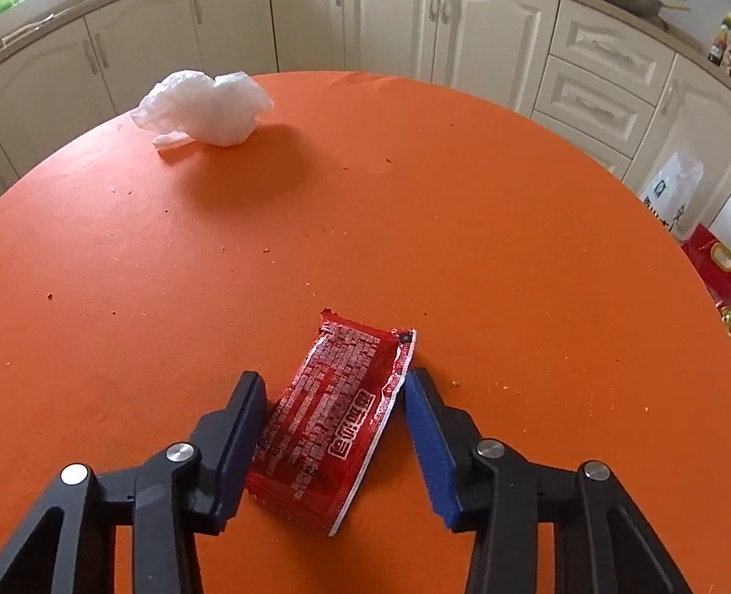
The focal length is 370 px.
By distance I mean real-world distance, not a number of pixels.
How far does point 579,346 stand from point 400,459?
0.284 ft

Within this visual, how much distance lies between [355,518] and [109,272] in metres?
0.149

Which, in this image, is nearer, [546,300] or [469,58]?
[546,300]

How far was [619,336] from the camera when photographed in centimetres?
13.7

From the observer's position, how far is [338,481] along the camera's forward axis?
0.102 meters

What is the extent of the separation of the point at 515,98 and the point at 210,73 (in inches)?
45.48

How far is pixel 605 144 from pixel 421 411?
1.296 metres

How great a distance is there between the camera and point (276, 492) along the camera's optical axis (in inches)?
3.90

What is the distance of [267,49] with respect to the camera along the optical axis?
134.7 centimetres

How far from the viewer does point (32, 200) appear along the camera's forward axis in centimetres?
18.0

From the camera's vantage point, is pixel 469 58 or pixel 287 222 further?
pixel 469 58

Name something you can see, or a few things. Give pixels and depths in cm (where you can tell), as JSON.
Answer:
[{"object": "red snack wrapper", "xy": [334, 425], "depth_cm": 11.1}, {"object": "crumpled white plastic bag", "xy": [207, 109], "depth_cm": 17.6}, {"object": "red box", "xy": [716, 265]}, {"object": "round orange table", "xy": [520, 226], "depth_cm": 17.1}]

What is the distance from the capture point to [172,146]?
0.202 m

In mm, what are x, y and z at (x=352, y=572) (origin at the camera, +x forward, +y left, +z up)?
(89, 2, -82)

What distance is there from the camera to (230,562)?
87 millimetres

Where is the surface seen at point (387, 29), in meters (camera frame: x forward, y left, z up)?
(1.096, -0.106, 0.968)

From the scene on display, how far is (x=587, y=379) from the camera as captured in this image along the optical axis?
12.6 centimetres

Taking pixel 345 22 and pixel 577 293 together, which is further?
pixel 345 22
